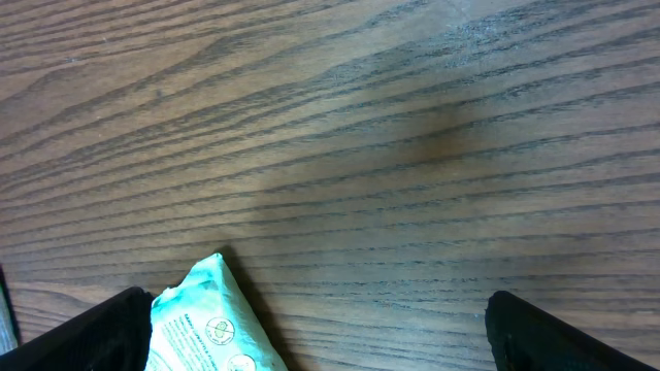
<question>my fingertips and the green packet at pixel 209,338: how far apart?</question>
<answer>Around 8.2 centimeters.</answer>
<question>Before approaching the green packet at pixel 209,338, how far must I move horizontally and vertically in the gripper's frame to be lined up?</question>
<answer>Left by 5.2 centimeters; down by 5.3 centimeters.</answer>
